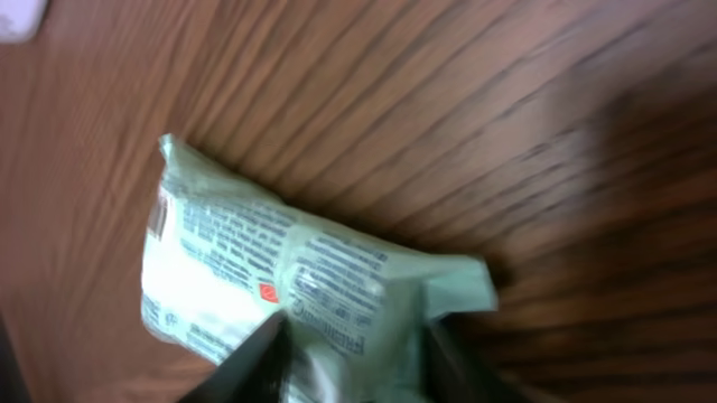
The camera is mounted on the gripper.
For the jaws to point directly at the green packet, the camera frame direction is up.
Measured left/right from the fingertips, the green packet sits 3.1 centimeters left.
